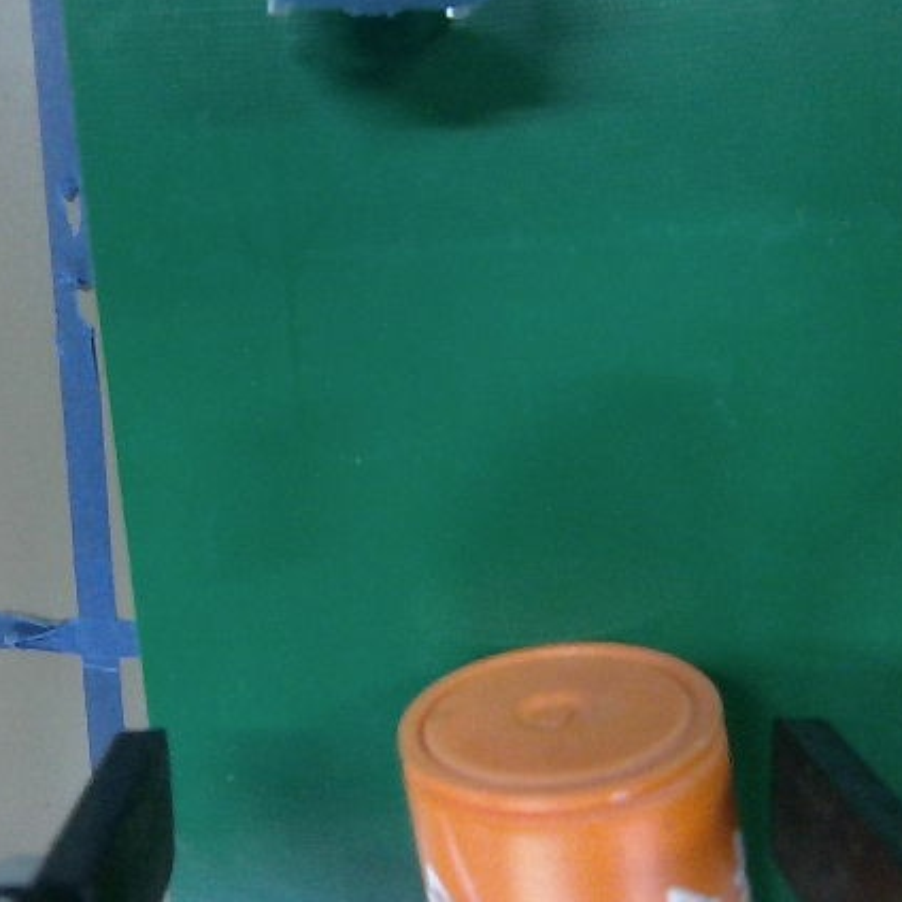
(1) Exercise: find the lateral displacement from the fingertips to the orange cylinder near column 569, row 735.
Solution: 1.4 cm right.
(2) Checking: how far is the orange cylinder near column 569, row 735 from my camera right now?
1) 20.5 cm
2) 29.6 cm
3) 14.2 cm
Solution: 3
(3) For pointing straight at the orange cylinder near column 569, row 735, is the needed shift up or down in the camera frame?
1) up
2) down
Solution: 1
